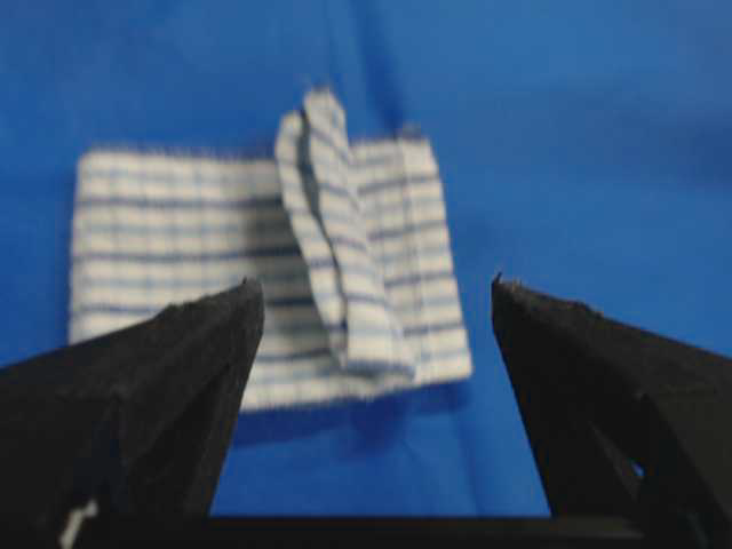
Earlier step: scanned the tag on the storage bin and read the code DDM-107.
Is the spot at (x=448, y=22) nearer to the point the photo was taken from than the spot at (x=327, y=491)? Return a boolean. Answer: false
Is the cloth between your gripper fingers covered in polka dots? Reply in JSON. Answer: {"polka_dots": false, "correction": "The cloth has stripes and checks, not polka dots."}
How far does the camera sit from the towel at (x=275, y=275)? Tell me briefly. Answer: 0.349 m.
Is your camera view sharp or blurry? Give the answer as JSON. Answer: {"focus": "blurry"}
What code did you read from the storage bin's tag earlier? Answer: The code I read from the storage bin's tag was DDM-107.
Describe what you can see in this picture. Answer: A white and blue patterned cloth with a folded-over strip lies on a blue surface, with two dark gripper fingers in the foreground.
